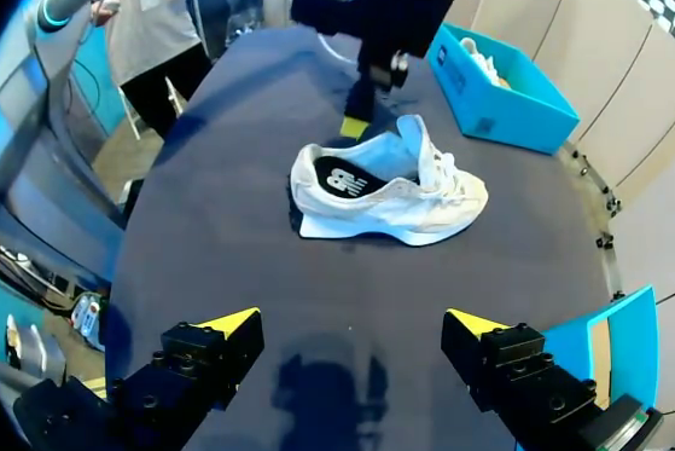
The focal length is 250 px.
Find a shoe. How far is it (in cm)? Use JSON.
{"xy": [385, 196], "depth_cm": 27.5}
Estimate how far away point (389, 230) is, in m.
0.337
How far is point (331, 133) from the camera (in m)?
0.448
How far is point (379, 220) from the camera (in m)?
0.313
